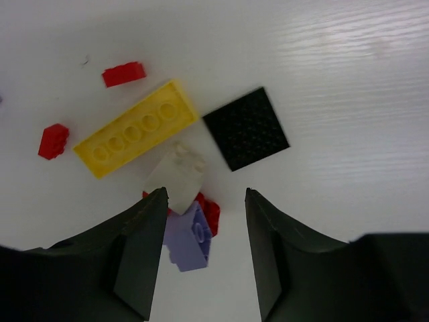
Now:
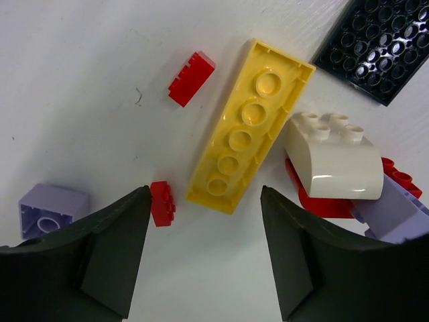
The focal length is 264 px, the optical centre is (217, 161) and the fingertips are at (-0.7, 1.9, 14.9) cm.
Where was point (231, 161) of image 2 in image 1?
[118, 143]
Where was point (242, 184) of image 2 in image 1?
[117, 163]
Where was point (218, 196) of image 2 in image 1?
[97, 161]
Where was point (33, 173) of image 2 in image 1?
out of view
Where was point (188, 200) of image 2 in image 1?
[74, 151]
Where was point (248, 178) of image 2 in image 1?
[123, 161]
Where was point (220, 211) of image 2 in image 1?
[92, 173]
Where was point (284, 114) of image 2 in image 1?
[168, 134]
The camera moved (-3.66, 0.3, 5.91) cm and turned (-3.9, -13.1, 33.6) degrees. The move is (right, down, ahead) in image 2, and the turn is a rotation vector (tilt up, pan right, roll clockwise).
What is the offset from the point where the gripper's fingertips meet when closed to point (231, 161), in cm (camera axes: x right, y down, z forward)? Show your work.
Same point in image 1: (118, 143)
Lens distortion: small
With the camera's turn undone = (118, 143) rotated by (3.9, 13.1, -33.6) degrees = (180, 165)
Shift in x = 180 − 231 = -51 px
Pixels from centre = 180 − 217 = -37 px
Depth = (focal length × move right − pixels from centre × move ahead) ÷ shift = (264 × (-3.66) − (-37) × 5.91) ÷ (-51) = (-966.24 − (-218.67)) ÷ (-51) = -747.57 ÷ (-51) = 14.7 cm
Right of the camera = (x − centre x) × depth ÷ focal length = (231 − 217) × 14.7 ÷ 264 = 0.8 cm
Down from the camera = (y − centre y) × depth ÷ focal length = (161 − 161) × 14.7 ÷ 264 = 0.0 cm
From the fingertips = (right, down, depth) − fingertips = (0.8, 0.0, 14.7) − (-0.7, 1.9, 14.9) = (1.5, -1.9, -0.2) cm
Would the fingertips close on that exact spot? maybe
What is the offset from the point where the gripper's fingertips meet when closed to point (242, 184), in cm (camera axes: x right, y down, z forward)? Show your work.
Same point in image 1: (117, 163)
Lens distortion: small
With the camera's turn undone = (117, 163) rotated by (3.9, 13.1, -33.6) degrees = (190, 182)
Shift in x = 190 − 242 = -52 px
Pixels from centre = 190 − 217 = -27 px
Depth = (focal length × move right − pixels from centre × move ahead) ÷ shift = (264 × (-3.66) − (-27) × 5.91) ÷ (-52) = (-966.24 − (-159.57)) ÷ (-52) = -806.67 ÷ (-52) = 15.5 cm
Right of the camera = (x − centre x) × depth ÷ focal length = (242 − 217) × 15.5 ÷ 264 = 1.5 cm
Down from the camera = (y − centre y) × depth ÷ focal length = (184 − 161) × 15.5 ÷ 264 = 1.4 cm
From the fingertips = (right, down, depth) − fingertips = (1.5, 1.4, 15.5) − (-0.7, 1.9, 14.9) = (2.2, -0.5, 0.6) cm
Would the fingertips close on that exact spot? maybe
